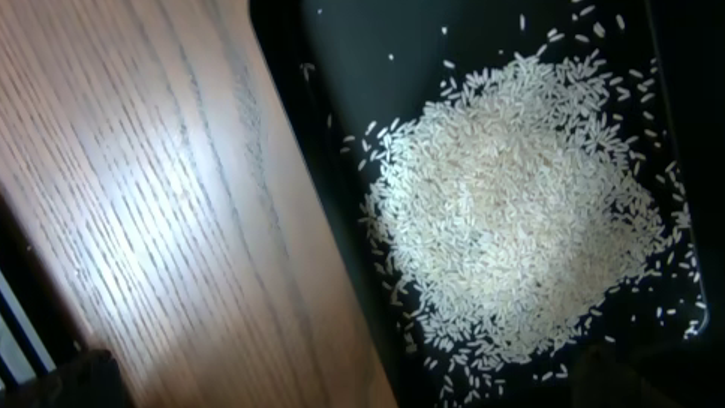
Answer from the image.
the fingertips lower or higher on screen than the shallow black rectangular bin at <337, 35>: Lower
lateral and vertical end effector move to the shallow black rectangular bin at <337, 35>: Left: 0 cm, then up: 4 cm
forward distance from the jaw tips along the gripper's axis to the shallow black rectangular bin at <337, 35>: 17 cm
